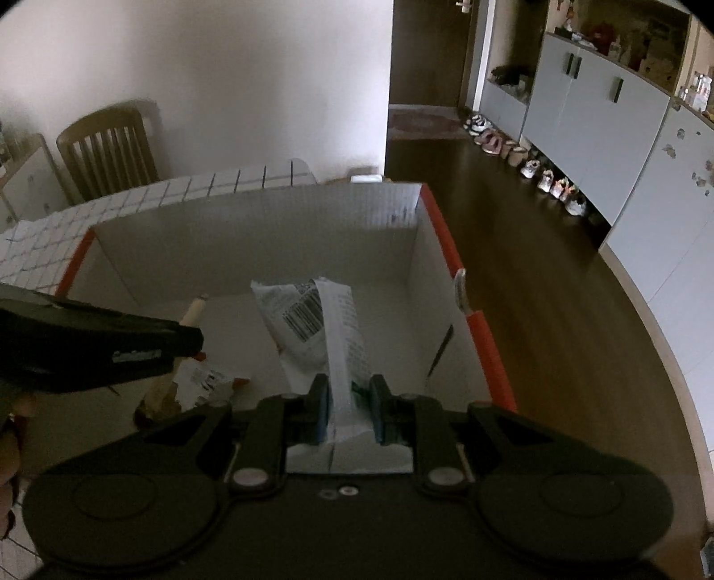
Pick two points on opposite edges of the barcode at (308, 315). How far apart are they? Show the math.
True span: about 1.8 cm
Edges: (298, 302), (320, 330)
Span in pixels = sqrt((320 - 298)^2 + (330 - 302)^2) = 36 px
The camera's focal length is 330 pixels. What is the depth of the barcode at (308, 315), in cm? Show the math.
Distance = focal length * true span / span in pixels = 330 * 1.8 / 36 = 16.5 cm
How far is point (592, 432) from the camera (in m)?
0.882
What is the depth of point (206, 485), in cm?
5.1
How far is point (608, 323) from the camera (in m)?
1.154
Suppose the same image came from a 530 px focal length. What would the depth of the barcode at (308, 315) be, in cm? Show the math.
Distance = focal length * true span / span in pixels = 530 * 1.8 / 36 = 26.5 cm
